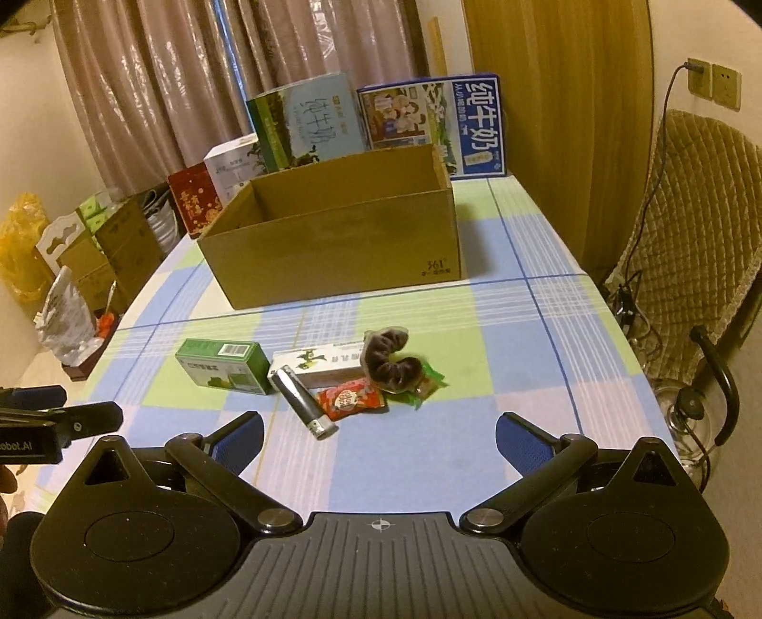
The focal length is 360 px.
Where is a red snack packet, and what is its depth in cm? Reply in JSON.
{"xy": [355, 396], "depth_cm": 33.9}
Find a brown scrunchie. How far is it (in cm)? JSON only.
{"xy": [395, 377], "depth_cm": 32.5}
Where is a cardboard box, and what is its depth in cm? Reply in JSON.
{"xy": [369, 220], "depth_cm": 40.2}
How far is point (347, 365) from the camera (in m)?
0.358
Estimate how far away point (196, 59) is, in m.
1.118
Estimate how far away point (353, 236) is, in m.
0.420
